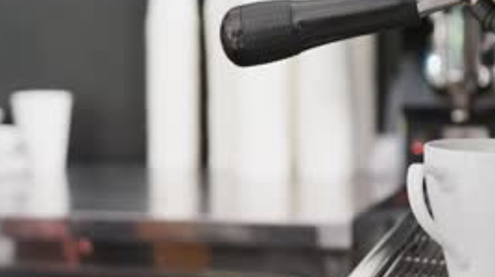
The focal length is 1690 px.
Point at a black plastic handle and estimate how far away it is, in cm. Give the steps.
Location: (313, 23)
Edges: (220, 39), (416, 4)
Apparent size = sqrt((416 - 220)^2 + (39 - 4)^2) = 199 px
Physical size: about 11.6 cm
Distance from the camera = focal length * physical size / apparent size = 1690 * 11.6 / 199 = 98.5 cm
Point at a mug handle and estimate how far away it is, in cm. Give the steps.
Location: (420, 202)
Edges: (410, 165), (434, 240)
Apparent size = sqrt((434 - 410)^2 + (240 - 165)^2) = 79 px
Physical size: about 5.0 cm
Distance from the camera = focal length * physical size / apparent size = 1690 * 5.0 / 79 = 107.0 cm
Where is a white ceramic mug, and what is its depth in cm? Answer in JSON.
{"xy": [488, 209], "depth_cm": 103.1}
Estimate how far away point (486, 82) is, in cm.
187.6
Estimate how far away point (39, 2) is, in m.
2.202
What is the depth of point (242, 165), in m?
1.896
